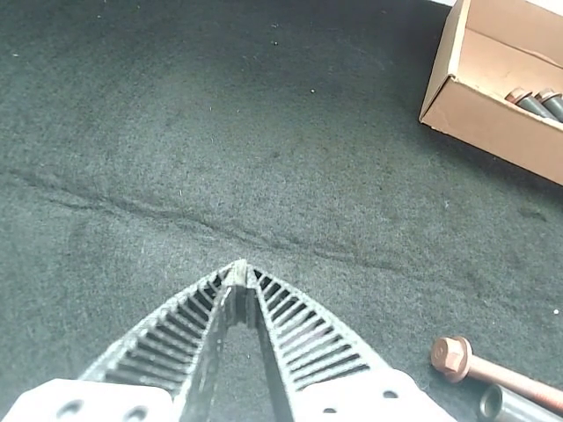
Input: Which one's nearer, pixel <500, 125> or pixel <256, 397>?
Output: Should be pixel <256, 397>.
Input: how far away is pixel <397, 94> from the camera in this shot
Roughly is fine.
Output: I'd estimate 35 cm.
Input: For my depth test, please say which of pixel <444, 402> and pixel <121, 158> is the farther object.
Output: Pixel <121, 158> is deeper.
